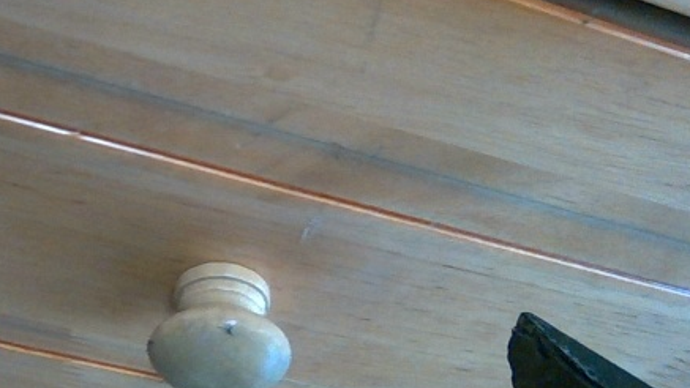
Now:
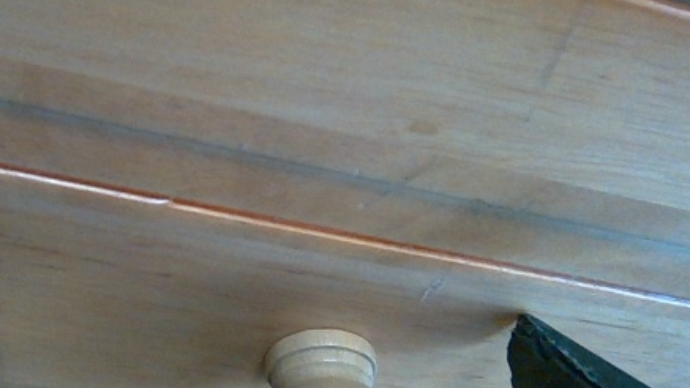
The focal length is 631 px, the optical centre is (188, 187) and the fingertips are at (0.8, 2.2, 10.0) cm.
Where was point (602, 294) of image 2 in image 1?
[459, 240]
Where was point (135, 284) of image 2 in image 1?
[55, 210]
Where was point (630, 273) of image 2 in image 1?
[482, 222]
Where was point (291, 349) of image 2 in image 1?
[192, 278]
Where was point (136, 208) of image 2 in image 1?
[50, 138]
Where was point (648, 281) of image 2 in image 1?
[498, 230]
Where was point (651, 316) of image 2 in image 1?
[505, 264]
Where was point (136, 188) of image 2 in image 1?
[49, 120]
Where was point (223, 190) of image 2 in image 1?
[121, 125]
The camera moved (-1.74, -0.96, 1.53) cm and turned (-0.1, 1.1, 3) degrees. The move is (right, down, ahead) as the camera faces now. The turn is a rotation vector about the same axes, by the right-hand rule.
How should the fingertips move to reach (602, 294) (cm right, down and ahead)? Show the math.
Match in image 1: (459, 240)
Lens distortion: small
With the camera's turn undone = (459, 240) rotated by (0.1, -1.1, -3) degrees = (447, 225)
Parallax in x = 447 - 602 = -155 px
Pixels from centre = 447 - 188 = 259 px
Depth = (focal length · move right - pixels from centre · move ahead) / parallax = (631 · (-1.74) - 259 · 1.53) / (-155) = (-1097.94 - 396.27) / (-155) = -1494.21 / (-155) = 9.6 cm
Right of the camera = (x - centre x) · depth / focal length = (602 - 188) · 9.6 / 631 = 6.3 cm
Down from the camera = (y - centre y) · depth / focal length = (294 - 187) · 9.6 / 631 = 1.6 cm
From the fingertips = (right, down, depth) - fingertips = (6.3, 1.6, 9.6) - (0.8, 2.2, 10.0) = (5.5, -0.6, -0.4) cm
Is that point where the fingertips would close? no
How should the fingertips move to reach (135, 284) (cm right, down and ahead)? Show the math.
Match in image 1: (55, 210)
Lens distortion: small
With the camera's turn undone = (55, 210) rotated by (0.1, -1.1, -3) degrees = (44, 216)
Parallax in x = 44 - 135 = -91 px
Pixels from centre = 44 - 188 = -144 px
Depth = (focal length · move right - pixels from centre · move ahead) / parallax = (631 · (-1.74) - (-144) · 1.53) / (-91) = (-1097.94 - (-220.32)) / (-91) = -877.62 / (-91) = 9.6 cm
Right of the camera = (x - centre x) · depth / focal length = (135 - 188) · 9.6 / 631 = -0.8 cm
Down from the camera = (y - centre y) · depth / focal length = (284 - 187) · 9.6 / 631 = 1.5 cm
From the fingertips = (right, down, depth) - fingertips = (-0.8, 1.5, 9.6) - (0.8, 2.2, 10.0) = (-1.6, -0.7, -0.4) cm
Is that point where the fingertips would close? yes
